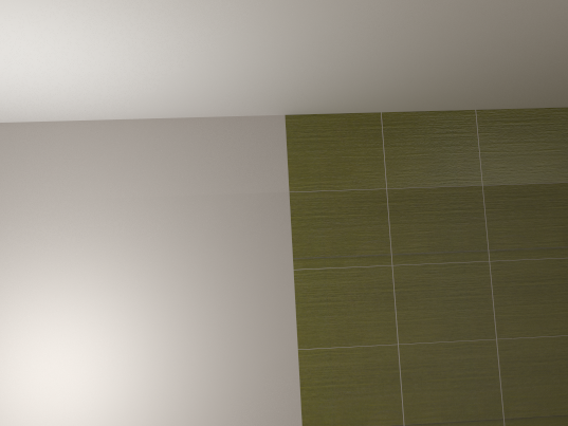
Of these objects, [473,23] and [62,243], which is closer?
[473,23]

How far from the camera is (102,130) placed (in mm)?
4974

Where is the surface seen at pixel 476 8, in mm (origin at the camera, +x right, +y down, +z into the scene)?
(790, -835, 3868)

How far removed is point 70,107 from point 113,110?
0.22 m

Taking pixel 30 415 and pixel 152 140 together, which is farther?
pixel 152 140

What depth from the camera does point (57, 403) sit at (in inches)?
183

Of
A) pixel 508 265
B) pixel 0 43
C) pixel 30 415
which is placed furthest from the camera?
pixel 508 265

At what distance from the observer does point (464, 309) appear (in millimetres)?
4856

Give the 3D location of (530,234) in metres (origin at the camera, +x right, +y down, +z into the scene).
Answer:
(1.32, 0.11, 4.97)

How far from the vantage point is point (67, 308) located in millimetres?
4755

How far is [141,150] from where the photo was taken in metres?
4.96

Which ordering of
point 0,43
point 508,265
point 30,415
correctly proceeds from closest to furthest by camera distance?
1. point 0,43
2. point 30,415
3. point 508,265

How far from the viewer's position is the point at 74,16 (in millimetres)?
3776

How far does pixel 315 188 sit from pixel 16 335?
1695 millimetres

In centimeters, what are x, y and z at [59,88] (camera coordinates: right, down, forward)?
(-106, -59, 452)

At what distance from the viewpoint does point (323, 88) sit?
184 inches

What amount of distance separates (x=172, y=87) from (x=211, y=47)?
1.67 feet

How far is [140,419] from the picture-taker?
4.65 metres

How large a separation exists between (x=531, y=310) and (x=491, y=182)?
0.72m

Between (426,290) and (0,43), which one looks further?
(426,290)

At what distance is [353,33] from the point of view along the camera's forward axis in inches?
160

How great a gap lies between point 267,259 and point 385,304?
0.66m

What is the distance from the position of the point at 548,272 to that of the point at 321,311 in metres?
1.23
